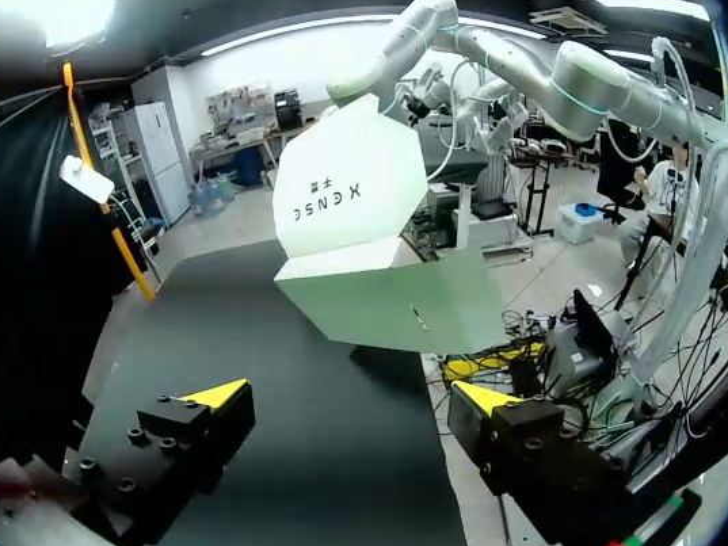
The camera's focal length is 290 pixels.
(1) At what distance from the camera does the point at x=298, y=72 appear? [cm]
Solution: 374.7
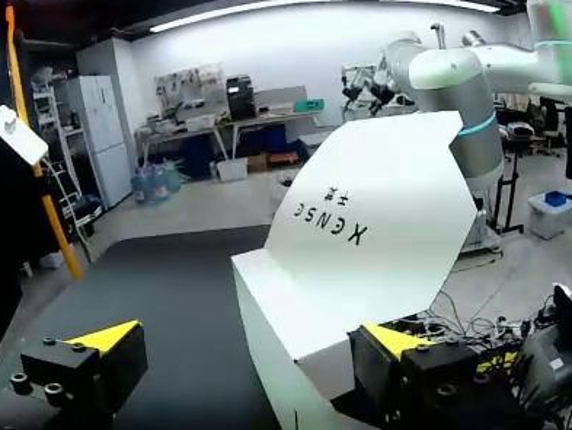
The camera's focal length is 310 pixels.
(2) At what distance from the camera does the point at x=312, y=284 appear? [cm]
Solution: 24.4
